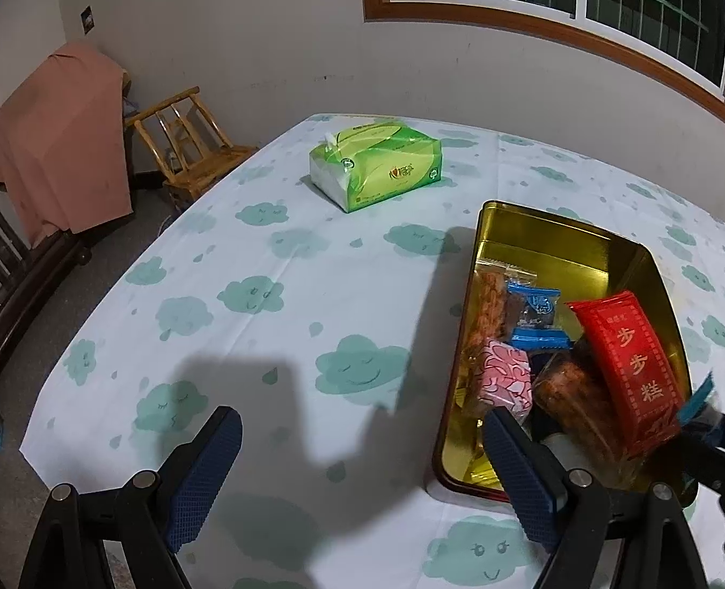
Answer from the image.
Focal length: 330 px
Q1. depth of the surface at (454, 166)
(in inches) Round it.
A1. It's about 16 in away.

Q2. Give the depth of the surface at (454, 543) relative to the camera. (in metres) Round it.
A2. Approximately 0.14 m.

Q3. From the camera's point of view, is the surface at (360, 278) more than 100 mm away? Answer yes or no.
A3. Yes

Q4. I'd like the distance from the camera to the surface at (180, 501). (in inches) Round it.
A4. That's 2 in.

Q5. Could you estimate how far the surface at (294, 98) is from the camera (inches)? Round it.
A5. Looks like 48 in.

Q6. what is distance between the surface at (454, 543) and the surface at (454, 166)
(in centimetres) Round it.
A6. 42 cm

